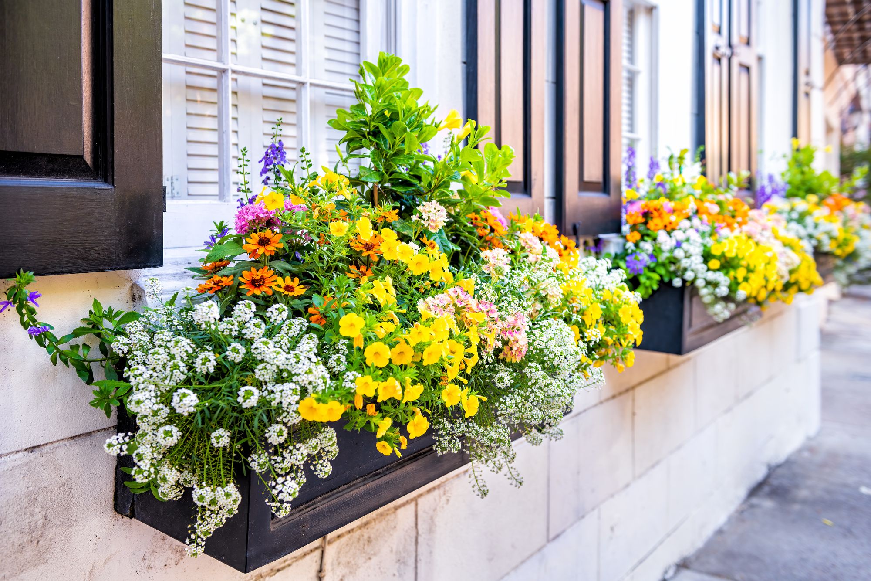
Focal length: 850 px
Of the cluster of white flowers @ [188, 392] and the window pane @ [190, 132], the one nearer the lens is the cluster of white flowers.
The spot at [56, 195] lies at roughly 1.20m from the camera.
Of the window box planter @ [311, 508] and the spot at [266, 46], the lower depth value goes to the window box planter @ [311, 508].
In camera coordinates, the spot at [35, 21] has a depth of 1.17m.
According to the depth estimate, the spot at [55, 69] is 1.19m from the camera.
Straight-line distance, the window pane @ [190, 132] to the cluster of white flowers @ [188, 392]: 0.63m.
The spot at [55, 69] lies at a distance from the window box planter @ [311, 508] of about 0.74m.
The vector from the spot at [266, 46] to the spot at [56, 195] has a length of 0.63m.
